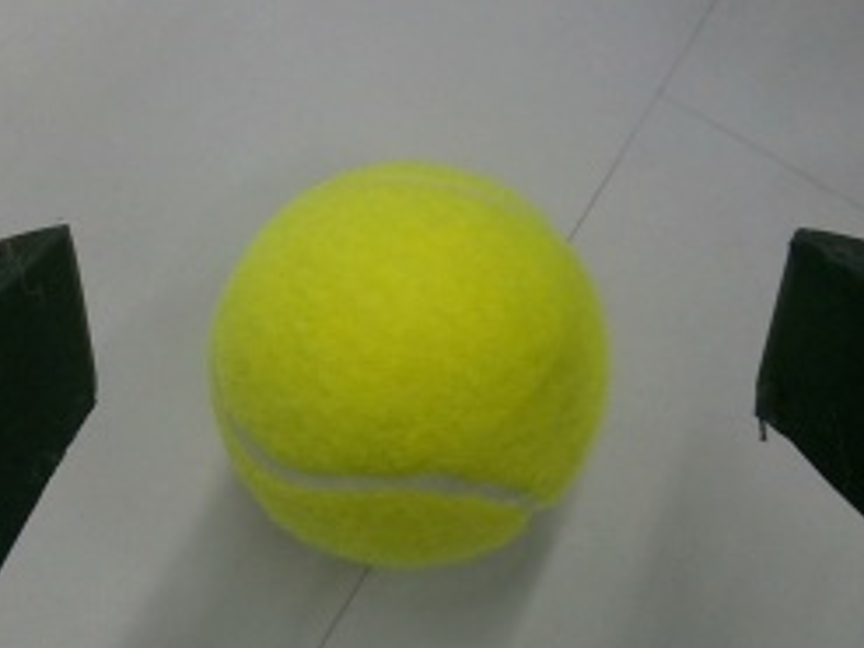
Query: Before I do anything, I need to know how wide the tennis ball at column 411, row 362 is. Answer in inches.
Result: approximately 2.3 in
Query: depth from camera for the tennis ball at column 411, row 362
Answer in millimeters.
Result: approximately 99 mm
